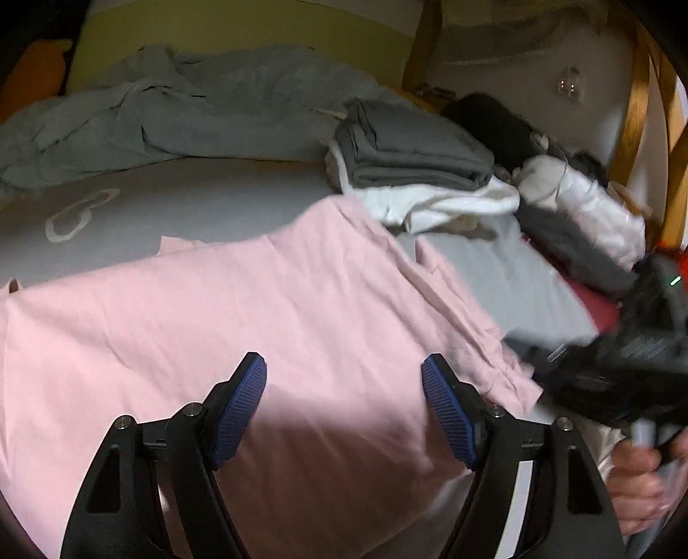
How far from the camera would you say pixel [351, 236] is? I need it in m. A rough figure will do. I'd say 0.17m.
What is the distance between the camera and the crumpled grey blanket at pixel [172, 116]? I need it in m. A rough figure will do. About 0.31m.
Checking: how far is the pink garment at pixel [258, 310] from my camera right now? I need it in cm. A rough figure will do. Approximately 14cm.
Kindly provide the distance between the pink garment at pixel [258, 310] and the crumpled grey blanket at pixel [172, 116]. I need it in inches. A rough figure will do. That's roughly 17in.
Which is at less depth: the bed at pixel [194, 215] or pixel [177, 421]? That would be pixel [177, 421].
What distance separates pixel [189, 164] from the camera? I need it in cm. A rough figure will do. The camera is 33cm from pixel [189, 164].
